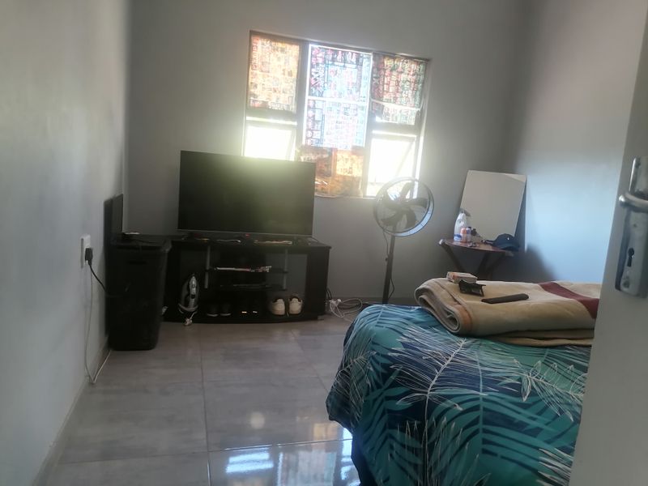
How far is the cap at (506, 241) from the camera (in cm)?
381.2
